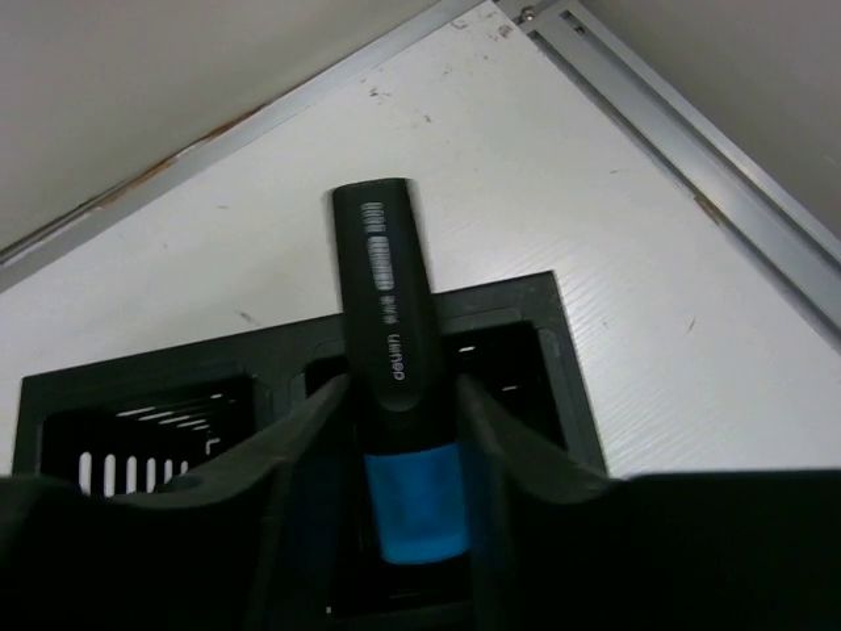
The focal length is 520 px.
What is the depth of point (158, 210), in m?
0.352
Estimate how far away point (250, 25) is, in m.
0.341
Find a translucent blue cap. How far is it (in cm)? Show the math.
Pixel: (415, 487)
Opposite edges: (411, 453), (425, 563)
Apparent size = √((425 − 411)² + (563 − 453)²) = 111 px
Physical size ≈ 3.1 cm
Depth = focal length × physical size ÷ apparent size = 520 × 3.1 ÷ 111 = 14.5 cm
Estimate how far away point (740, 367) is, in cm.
27.4
